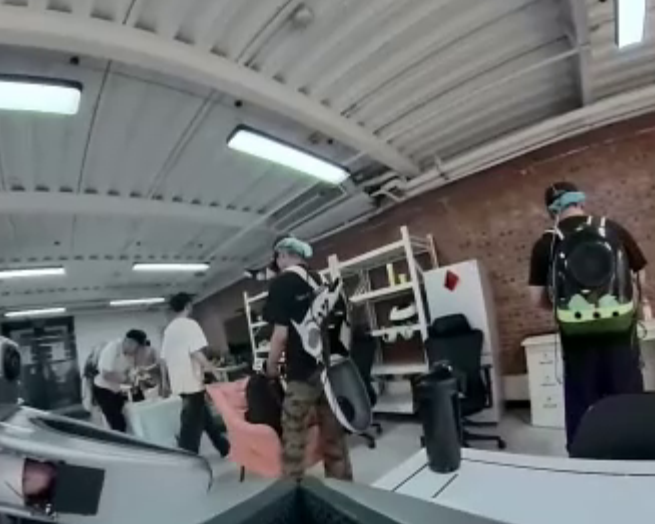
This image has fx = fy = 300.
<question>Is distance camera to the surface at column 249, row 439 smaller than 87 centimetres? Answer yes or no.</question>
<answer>no</answer>
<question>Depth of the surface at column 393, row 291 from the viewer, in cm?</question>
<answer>about 302.9 centimetres</answer>
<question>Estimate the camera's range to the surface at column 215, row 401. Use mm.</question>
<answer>about 1848 millimetres</answer>
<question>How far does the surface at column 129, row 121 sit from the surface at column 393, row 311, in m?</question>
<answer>about 2.873 metres</answer>
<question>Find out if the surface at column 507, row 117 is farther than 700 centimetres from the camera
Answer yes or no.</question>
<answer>no</answer>
